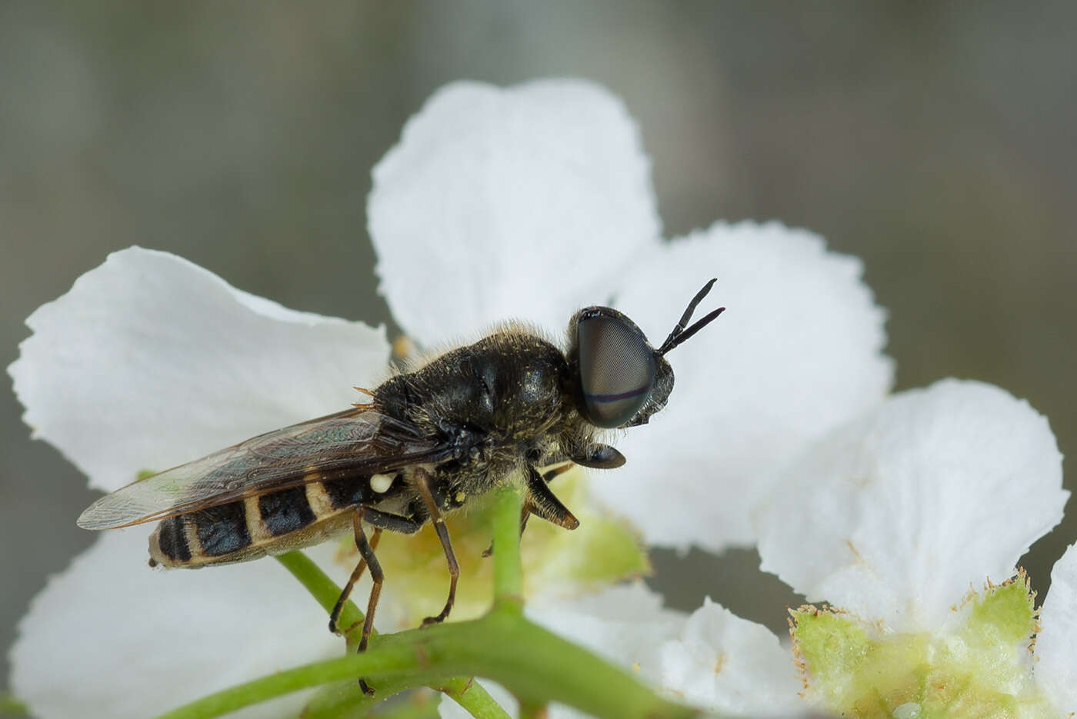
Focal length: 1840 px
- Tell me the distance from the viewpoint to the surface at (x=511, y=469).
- 2.8 cm
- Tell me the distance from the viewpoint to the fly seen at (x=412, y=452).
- 2.7 cm
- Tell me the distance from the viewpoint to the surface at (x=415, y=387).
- 2.8 cm
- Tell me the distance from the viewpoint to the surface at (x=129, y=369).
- 2.8 cm
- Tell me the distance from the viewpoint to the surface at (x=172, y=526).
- 2.7 cm
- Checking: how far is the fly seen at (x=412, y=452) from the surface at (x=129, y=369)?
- 0.5 cm
